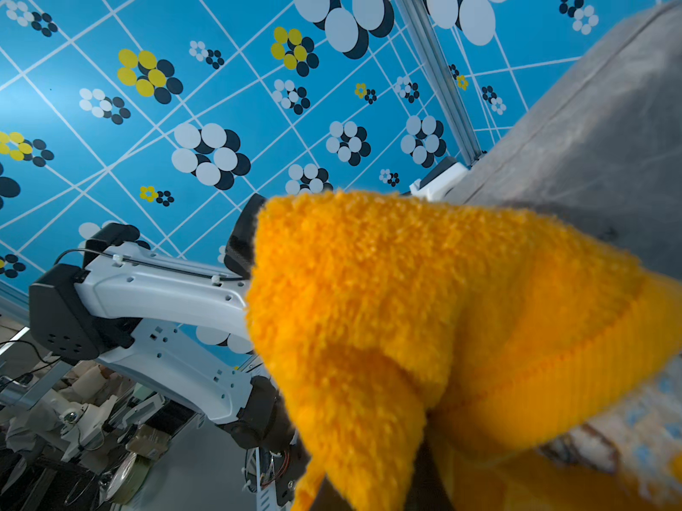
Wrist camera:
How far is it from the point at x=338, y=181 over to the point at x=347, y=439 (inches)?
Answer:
About 28.7 inches apart.
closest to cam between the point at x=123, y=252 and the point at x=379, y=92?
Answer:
Going with the point at x=123, y=252.
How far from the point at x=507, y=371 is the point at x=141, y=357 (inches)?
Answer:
My estimate is 16.3 inches.
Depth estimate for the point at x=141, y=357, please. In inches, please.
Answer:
It's about 14.2 inches away.
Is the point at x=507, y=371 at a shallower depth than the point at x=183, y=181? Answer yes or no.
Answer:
Yes
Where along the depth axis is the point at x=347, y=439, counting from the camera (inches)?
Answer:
2.2 inches from the camera.
